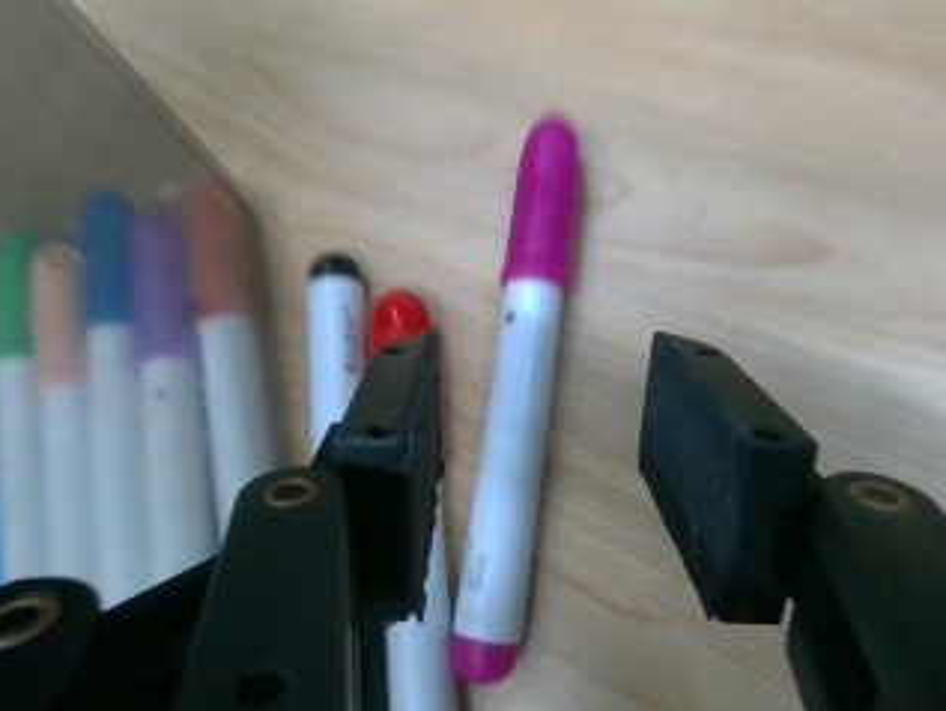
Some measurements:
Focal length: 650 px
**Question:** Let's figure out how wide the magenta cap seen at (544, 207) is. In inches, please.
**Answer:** 0.6 in

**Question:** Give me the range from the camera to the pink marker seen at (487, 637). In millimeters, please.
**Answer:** 138 mm

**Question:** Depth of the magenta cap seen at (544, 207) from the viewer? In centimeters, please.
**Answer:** 15.8 cm

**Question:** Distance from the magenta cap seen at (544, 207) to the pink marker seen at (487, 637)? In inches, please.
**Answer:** 3.9 in

